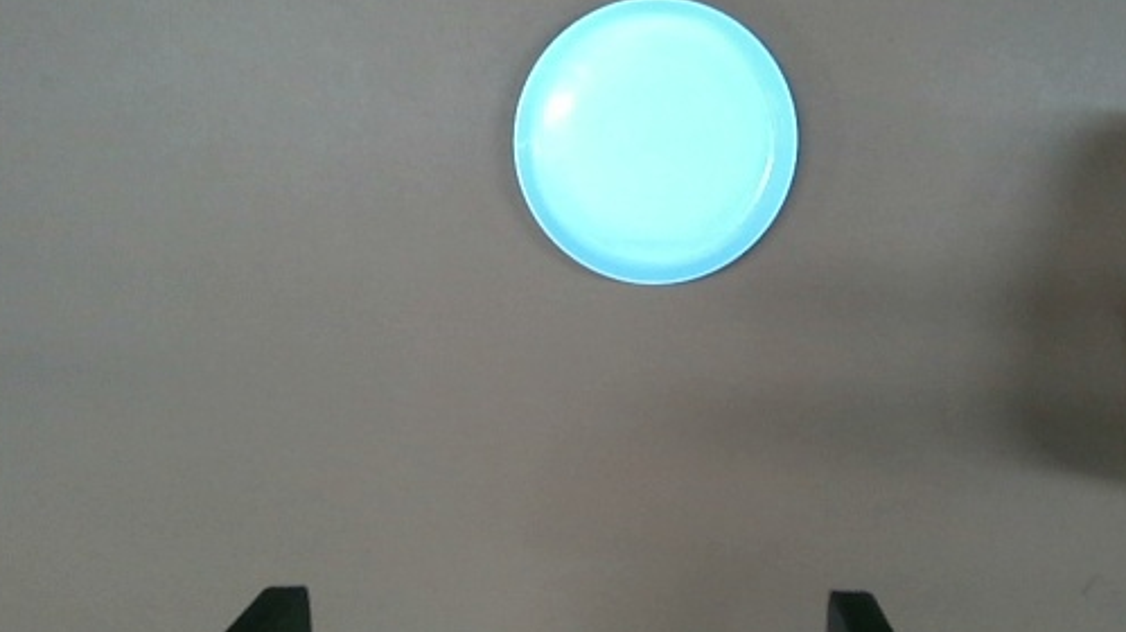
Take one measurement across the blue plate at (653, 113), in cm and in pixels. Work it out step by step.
Real span ≈ 18.6 cm
Opposite edges: (515, 141), (797, 141)
Span in pixels = 797 - 515 = 282 px
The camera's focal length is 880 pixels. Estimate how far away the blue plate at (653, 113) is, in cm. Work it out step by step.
Depth = focal length * real span / span in pixels = 880 * 18.6 / 282 = 58.0 cm
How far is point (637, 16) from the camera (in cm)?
57.0
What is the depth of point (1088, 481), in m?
0.629
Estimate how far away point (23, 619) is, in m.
0.650
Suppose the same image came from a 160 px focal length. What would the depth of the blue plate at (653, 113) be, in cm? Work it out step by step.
Depth = focal length * real span / span in pixels = 160 * 18.6 / 282 = 10.6 cm
